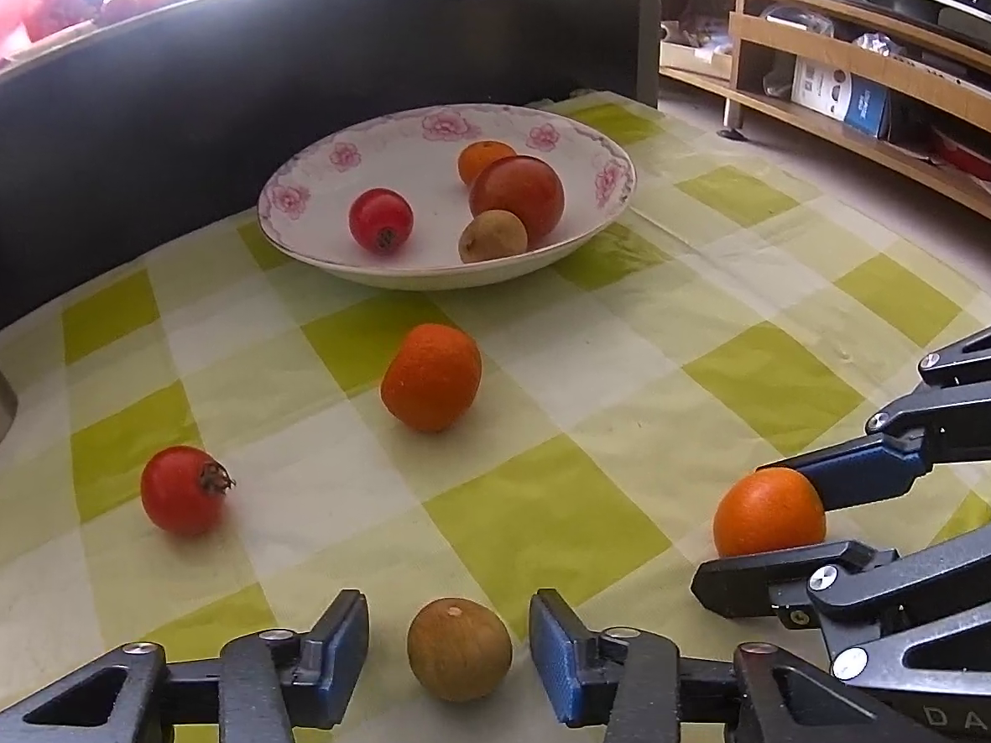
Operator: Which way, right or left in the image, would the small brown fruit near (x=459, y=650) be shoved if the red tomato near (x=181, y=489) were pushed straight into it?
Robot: right
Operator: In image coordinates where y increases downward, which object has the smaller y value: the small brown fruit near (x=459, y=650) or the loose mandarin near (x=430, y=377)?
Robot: the loose mandarin
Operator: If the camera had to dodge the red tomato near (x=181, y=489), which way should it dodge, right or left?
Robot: right
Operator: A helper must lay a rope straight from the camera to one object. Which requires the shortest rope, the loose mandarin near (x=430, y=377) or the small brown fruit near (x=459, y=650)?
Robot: the small brown fruit
